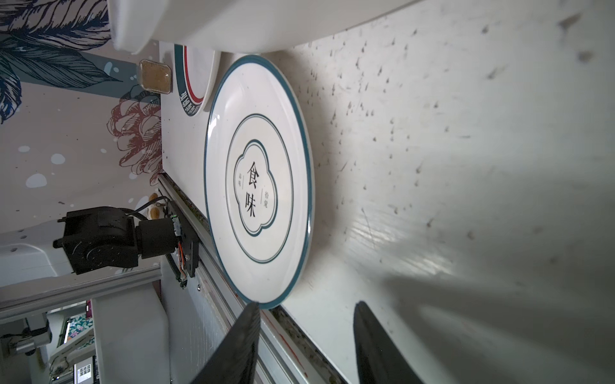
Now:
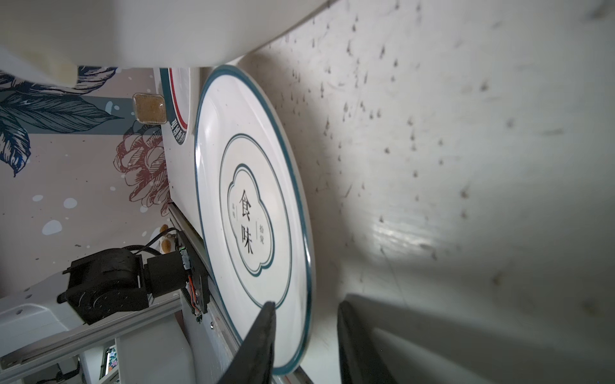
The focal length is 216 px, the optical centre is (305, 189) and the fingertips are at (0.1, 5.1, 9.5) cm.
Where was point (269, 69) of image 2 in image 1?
[291, 65]
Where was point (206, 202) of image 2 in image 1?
[213, 171]
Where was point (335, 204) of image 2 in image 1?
[332, 176]
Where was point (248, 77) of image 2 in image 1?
[276, 68]
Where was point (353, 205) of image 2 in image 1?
[346, 177]
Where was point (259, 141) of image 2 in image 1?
[276, 122]
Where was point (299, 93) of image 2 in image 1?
[315, 89]
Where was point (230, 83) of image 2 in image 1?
[258, 70]
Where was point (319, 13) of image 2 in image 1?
[338, 33]
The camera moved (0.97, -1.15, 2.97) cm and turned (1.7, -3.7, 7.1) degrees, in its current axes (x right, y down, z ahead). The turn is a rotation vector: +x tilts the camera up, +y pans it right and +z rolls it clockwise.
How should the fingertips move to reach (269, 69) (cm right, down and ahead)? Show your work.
Match in image 1: (291, 65)
Lens distortion: small
Corrected for the turn = (291, 65) rotated by (-1.7, 3.7, -7.1) degrees = (291, 76)
Parallax in x = 291 - 269 = 22 px
Pixels from centre = 291 - 305 = -14 px
Depth = (focal length · move right - pixels from centre · move ahead) / parallax = (216 · 0.97 - (-14) · 2.97) / 22 = (209.52 - (-41.58)) / 22 = 251.1 / 22 = 11.4 cm
Right of the camera ≈ -1.9 cm
Down from the camera ≈ -5.9 cm
From the fingertips = (right, down, depth) - fingertips = (-1.9, -5.9, 11.4) - (0.1, 5.1, 9.5) = (-2.0, -11.0, 1.9) cm
Would the fingertips close on that exact spot? no
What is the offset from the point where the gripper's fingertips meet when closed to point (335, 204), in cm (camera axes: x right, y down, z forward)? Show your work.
Match in image 1: (332, 176)
Lens distortion: small, but non-square pixels can throw off triangulation
Depth by eye ≈ 9.0 cm
Right of the camera = (x - centre x) · depth / focal length = (335 - 305) · 9.0 / 216 = 1.2 cm
Down from the camera = (y - centre y) · depth / focal length = (204 - 189) · 9.0 / 216 = 0.6 cm
From the fingertips = (right, down, depth) - fingertips = (1.2, 0.6, 9.0) - (0.1, 5.1, 9.5) = (1.1, -4.5, -0.5) cm
Would the fingertips close on that exact spot? no
